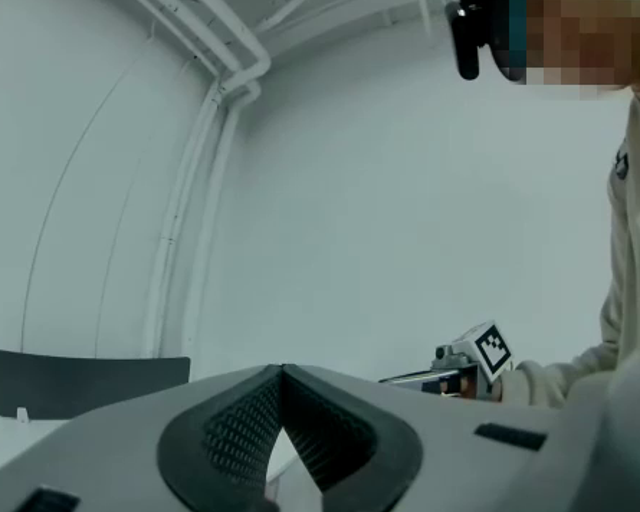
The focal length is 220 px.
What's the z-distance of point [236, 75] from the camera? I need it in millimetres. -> About 1176 millimetres.
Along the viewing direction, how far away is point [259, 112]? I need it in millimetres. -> About 1677 millimetres.
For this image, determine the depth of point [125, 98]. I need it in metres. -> About 0.695 metres.
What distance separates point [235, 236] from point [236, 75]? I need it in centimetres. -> About 114.2 centimetres.
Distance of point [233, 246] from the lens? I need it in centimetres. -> About 125.5 centimetres.
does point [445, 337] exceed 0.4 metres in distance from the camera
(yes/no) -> Yes.
